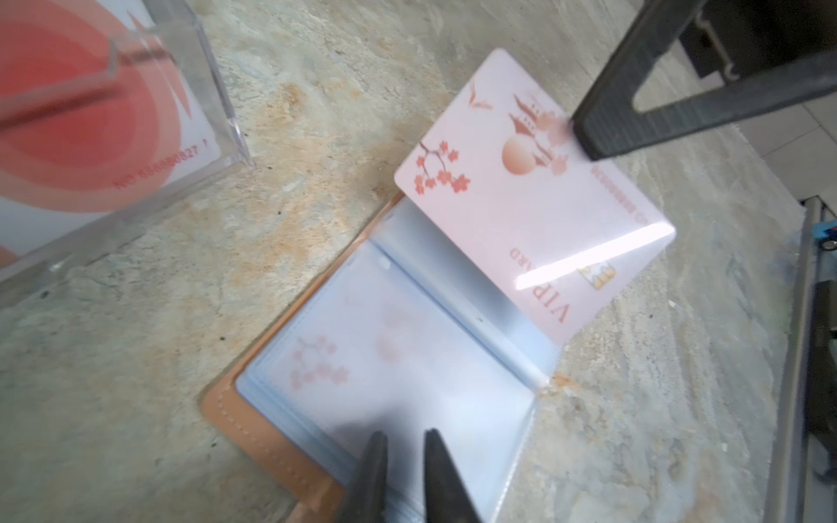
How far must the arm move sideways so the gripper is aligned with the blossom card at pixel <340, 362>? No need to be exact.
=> 2 centimetres to the left, more or less.
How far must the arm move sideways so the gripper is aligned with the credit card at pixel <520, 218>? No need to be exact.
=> 4 centimetres to the right, more or less.
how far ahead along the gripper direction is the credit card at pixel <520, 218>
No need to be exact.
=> Something like 4 centimetres.
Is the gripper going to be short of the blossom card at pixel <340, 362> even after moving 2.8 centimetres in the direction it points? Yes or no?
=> No
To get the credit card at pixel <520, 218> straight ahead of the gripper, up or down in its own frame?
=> It's up.
